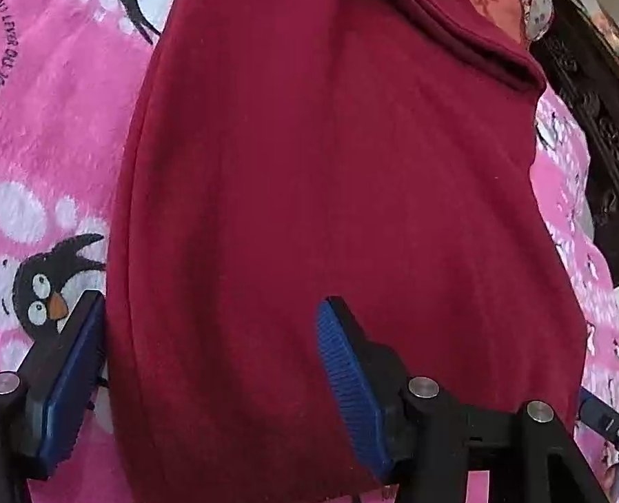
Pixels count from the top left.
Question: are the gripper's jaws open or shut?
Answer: open

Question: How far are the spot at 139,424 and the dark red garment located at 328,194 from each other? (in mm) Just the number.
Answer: 115

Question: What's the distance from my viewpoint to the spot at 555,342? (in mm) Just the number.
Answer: 269

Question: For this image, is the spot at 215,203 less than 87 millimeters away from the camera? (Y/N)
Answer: N

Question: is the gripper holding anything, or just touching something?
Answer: not holding anything

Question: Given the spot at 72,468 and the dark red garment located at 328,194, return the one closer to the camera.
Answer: spot at 72,468

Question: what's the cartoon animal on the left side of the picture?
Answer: a penguin

